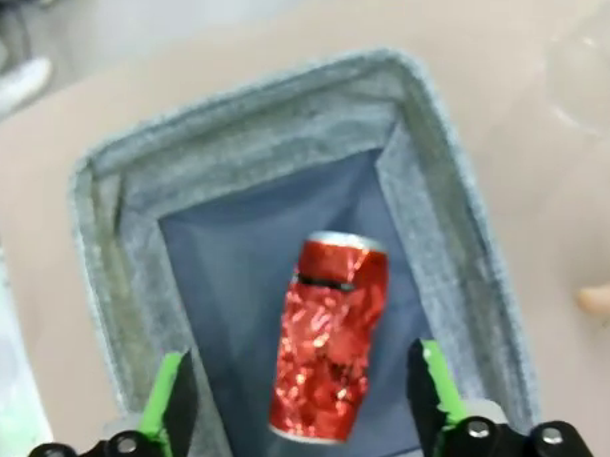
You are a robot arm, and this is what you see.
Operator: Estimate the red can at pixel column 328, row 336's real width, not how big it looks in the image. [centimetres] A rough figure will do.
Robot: The red can at pixel column 328, row 336 is approximately 6 centimetres in width.
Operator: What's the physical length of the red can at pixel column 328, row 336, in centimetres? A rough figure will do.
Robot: The object referred to as the red can at pixel column 328, row 336 is roughly 12 centimetres long.
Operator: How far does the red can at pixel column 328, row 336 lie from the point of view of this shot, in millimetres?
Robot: Looking through the camera, the red can at pixel column 328, row 336 is about 282 millimetres away.
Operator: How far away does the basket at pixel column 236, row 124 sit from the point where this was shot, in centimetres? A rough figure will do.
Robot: Measured from the camera, the basket at pixel column 236, row 124 is 31 centimetres away.
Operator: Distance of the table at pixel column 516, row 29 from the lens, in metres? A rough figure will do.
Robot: The estimated depth of the table at pixel column 516, row 29 from the camera is 0.35 metres.
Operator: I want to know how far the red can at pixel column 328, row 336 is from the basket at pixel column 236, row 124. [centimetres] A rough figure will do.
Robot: The distance separating the red can at pixel column 328, row 336 and the basket at pixel column 236, row 124 is roughly 15 centimetres.
